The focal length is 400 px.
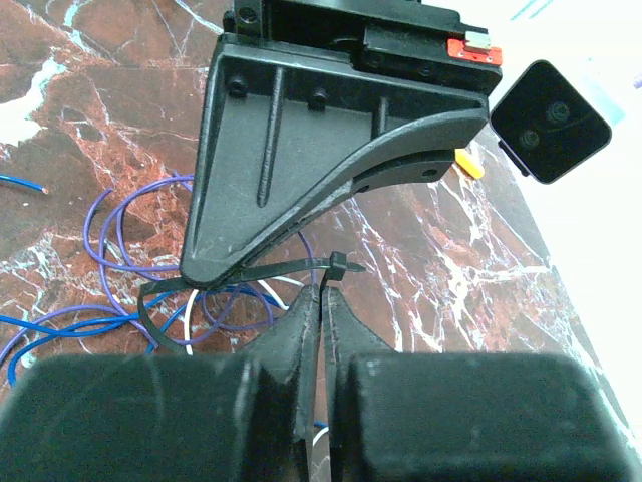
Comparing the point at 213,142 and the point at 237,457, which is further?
the point at 213,142

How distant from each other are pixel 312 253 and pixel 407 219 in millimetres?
135

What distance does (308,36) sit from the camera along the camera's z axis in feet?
0.480

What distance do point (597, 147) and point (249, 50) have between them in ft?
0.439

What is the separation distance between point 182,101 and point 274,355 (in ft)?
0.731

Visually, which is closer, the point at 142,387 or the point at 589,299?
the point at 142,387

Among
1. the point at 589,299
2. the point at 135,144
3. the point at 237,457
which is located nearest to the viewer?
the point at 237,457

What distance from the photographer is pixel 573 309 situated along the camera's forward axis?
53.5 centimetres

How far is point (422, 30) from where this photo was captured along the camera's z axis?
0.137m

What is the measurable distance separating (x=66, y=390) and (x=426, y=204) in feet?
1.300

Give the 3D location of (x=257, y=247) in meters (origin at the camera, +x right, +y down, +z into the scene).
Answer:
(-0.023, 0.001, 0.135)

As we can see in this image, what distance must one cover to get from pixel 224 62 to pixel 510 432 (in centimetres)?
13.9

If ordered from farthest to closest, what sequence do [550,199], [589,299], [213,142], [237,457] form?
[550,199] → [589,299] → [213,142] → [237,457]

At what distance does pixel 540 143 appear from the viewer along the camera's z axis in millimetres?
167

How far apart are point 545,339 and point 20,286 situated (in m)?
0.473

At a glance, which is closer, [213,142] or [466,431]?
[466,431]

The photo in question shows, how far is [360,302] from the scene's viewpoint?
0.896 ft

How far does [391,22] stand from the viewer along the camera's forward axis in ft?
0.445

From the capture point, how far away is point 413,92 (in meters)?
0.141

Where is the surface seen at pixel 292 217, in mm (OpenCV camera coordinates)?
(-11, -9, 138)

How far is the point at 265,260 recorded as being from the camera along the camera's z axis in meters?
0.237

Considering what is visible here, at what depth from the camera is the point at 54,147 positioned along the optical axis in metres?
0.189

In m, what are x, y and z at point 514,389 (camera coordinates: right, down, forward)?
(0.017, 0.013, 0.035)
